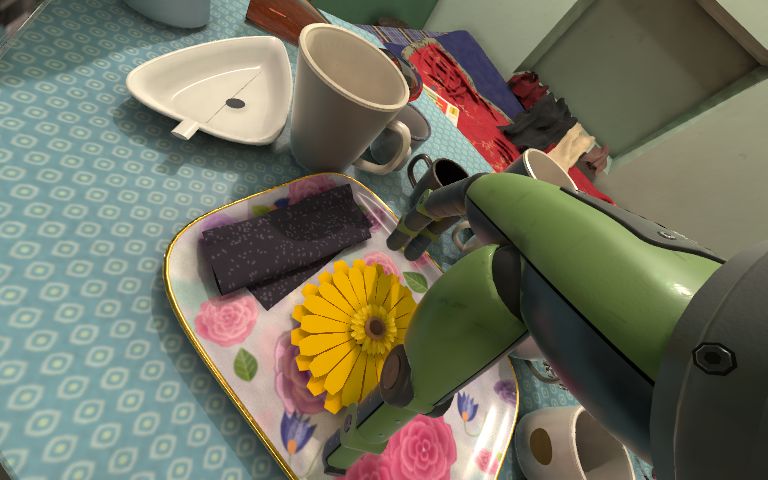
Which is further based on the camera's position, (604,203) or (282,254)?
(282,254)

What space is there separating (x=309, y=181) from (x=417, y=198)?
0.342 ft

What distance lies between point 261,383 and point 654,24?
1856 millimetres

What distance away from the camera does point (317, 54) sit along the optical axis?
0.220 meters

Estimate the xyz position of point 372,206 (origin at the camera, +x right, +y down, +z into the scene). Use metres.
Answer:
(-0.011, -0.031, 0.263)

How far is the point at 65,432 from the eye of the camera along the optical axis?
0.124 m

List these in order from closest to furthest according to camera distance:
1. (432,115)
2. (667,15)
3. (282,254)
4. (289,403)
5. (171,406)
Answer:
(171,406) < (289,403) < (282,254) < (432,115) < (667,15)

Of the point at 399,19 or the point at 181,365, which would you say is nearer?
the point at 181,365

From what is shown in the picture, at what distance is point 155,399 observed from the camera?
0.465ft

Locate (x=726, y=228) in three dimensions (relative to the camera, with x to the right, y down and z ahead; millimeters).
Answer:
(1350, -45, 1125)

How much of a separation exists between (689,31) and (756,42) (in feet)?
0.975

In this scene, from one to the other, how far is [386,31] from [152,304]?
3.907 feet

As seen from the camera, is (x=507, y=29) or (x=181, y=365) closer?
(x=181, y=365)

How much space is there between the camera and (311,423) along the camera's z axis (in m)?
0.166

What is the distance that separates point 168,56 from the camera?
0.218 meters

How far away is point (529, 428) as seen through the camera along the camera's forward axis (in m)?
0.217

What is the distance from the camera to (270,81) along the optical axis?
0.285 meters

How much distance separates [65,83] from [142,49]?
69 mm

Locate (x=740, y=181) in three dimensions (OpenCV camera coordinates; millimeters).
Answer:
(1311, -215, 1049)

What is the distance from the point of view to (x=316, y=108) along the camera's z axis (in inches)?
7.75

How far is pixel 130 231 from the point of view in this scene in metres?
0.171

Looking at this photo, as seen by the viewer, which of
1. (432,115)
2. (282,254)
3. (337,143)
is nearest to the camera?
(282,254)

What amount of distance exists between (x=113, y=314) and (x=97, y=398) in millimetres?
39
